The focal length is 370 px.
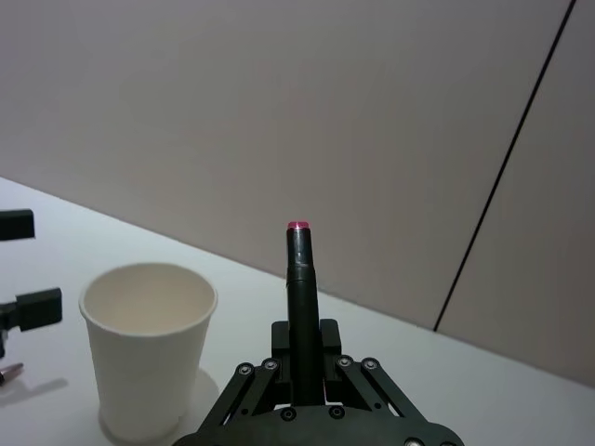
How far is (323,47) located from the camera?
398 mm

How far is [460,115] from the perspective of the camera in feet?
1.23

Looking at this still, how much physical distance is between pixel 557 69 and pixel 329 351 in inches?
13.88

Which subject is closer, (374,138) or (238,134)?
(374,138)

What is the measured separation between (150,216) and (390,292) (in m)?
0.37

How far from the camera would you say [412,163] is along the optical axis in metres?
0.41

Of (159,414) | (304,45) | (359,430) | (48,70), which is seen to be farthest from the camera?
(48,70)

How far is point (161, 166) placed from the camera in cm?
52.0

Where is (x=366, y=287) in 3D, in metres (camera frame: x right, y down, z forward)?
(0.093, 0.084, 0.478)

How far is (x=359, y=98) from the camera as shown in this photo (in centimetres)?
40.2

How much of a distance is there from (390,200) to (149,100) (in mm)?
342

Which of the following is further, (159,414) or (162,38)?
(162,38)

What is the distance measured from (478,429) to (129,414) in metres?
0.30

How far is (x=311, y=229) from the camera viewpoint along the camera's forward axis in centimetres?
47.6

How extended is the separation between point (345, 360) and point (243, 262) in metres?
0.40

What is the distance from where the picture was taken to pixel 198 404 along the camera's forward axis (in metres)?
0.31

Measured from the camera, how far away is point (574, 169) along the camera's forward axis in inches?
13.96

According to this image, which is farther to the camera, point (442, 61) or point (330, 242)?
point (330, 242)

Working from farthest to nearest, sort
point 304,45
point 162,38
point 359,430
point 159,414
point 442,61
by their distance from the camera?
point 162,38
point 304,45
point 442,61
point 159,414
point 359,430

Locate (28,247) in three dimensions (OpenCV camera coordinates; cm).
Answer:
(-33.6, 3.1, 45.6)

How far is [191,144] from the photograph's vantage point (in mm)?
493

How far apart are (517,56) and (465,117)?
68 millimetres

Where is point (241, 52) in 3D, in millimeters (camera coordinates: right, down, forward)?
(-64, -201, 429)
